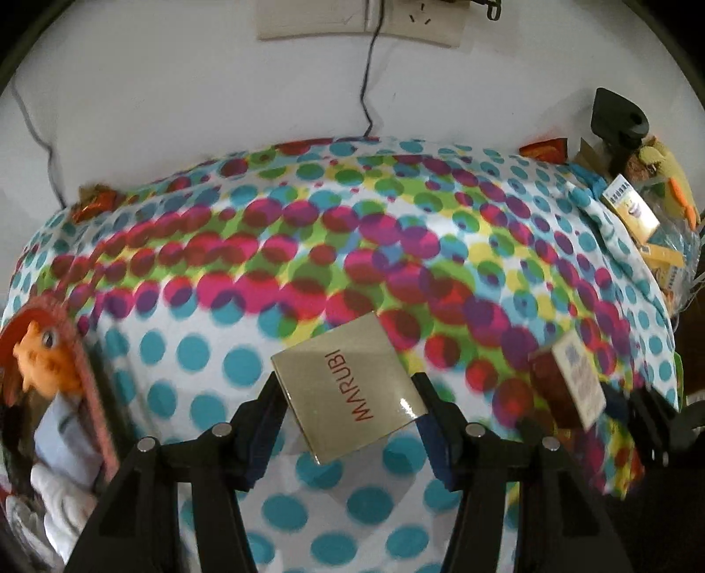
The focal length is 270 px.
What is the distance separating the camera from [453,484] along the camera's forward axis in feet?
0.203

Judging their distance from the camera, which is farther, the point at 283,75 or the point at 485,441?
the point at 283,75

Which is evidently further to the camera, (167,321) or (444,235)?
(444,235)

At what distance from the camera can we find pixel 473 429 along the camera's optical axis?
0.237 ft

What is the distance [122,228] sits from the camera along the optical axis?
184 mm

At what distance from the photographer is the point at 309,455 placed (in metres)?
0.126

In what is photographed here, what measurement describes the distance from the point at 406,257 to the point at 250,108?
193mm

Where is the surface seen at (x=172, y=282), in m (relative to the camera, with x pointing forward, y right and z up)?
(0.164, -0.125, 0.015)

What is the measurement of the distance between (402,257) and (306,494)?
158 millimetres

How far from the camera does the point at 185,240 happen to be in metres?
0.179

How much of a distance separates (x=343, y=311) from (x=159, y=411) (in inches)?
5.26

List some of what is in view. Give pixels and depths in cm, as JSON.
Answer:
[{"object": "spotted bright cloth", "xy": [185, 353], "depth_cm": 14.5}, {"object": "flat gold square MARUBI box", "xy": [349, 387], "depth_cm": 8.9}]

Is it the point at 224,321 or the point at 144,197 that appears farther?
the point at 144,197

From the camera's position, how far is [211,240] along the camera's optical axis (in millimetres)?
180

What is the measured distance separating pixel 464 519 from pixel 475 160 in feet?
0.990

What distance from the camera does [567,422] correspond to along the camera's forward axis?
121 millimetres

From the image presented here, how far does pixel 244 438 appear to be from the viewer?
70mm

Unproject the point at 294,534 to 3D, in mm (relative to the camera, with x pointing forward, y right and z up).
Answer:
(105, -29, -124)
